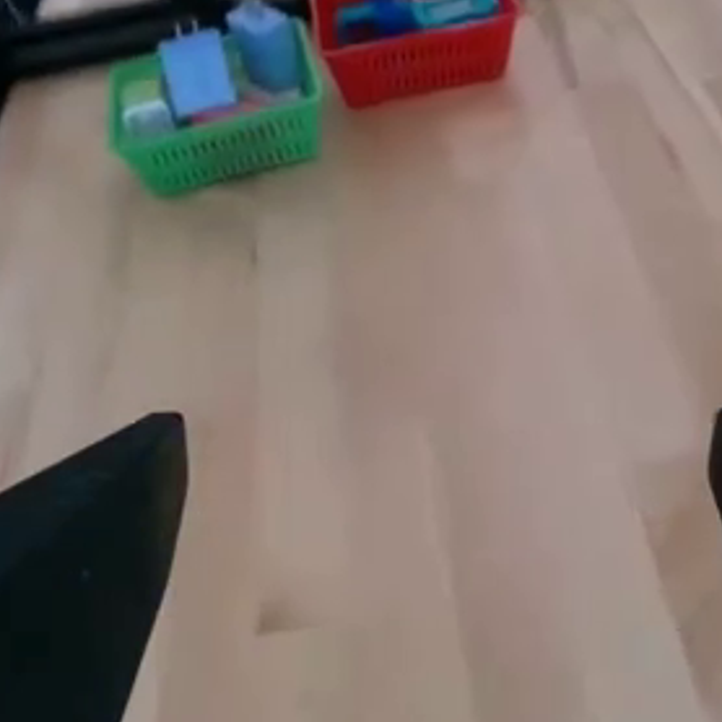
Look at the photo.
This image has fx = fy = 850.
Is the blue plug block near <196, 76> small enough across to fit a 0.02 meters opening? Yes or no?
No.
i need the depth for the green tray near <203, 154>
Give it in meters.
0.60 meters.
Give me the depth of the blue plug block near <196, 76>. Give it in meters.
0.60 meters.
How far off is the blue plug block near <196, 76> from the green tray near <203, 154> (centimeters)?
6 centimeters.
